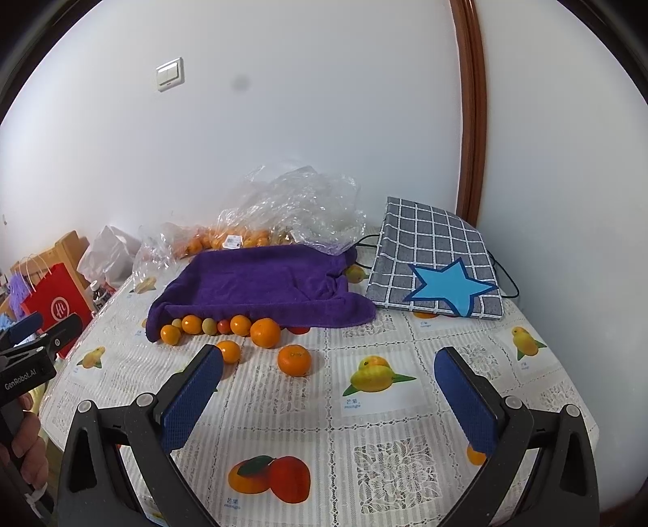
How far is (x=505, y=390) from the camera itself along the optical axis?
0.750 ft

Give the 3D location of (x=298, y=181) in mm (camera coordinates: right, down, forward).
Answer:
(-78, -235, 591)

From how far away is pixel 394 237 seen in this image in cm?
50.1

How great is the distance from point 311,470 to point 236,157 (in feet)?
2.253

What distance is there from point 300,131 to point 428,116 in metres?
0.344

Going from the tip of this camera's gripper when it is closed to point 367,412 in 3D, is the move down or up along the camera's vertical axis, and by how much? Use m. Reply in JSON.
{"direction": "down", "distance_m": 0.113}

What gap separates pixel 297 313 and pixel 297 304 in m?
0.014

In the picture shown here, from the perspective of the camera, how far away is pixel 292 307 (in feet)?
1.186

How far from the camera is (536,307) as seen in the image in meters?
0.385

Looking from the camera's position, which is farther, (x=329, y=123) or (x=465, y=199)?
(x=465, y=199)

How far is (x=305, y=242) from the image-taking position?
0.531 metres

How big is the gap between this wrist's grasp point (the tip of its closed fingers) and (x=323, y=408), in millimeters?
162

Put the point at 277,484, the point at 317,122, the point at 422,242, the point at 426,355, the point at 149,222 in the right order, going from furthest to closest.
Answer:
the point at 149,222
the point at 317,122
the point at 422,242
the point at 426,355
the point at 277,484

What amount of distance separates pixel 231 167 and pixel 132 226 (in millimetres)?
452

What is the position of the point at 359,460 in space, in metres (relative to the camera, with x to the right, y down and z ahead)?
(0.030, 0.184, 0.198)

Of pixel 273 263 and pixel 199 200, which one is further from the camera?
pixel 199 200

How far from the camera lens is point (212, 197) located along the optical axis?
0.644 metres

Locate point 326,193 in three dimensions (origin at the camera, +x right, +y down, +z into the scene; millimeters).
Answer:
(-7, -174, 510)

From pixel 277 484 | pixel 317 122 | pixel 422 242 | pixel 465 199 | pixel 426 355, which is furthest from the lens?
pixel 465 199

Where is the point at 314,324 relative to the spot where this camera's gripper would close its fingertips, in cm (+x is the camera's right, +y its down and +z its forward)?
(-2.3, 3.7, 23.8)

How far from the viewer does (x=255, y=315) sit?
1.192ft

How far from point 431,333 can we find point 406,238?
0.769ft

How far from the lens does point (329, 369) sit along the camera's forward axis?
0.302 metres

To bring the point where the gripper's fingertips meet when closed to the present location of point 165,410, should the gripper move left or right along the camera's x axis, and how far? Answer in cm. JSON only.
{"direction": "left", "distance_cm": 5.4}

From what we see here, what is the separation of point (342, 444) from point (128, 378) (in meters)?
0.325

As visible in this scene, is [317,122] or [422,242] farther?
[317,122]

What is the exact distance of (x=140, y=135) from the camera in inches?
19.99
